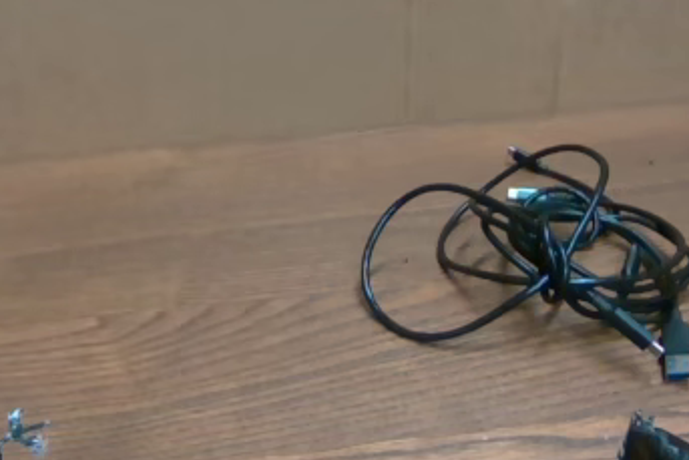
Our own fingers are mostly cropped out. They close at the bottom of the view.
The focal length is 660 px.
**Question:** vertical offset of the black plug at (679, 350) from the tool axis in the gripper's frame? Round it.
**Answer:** 5 in down

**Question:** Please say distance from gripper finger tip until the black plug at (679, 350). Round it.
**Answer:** Around 12 in

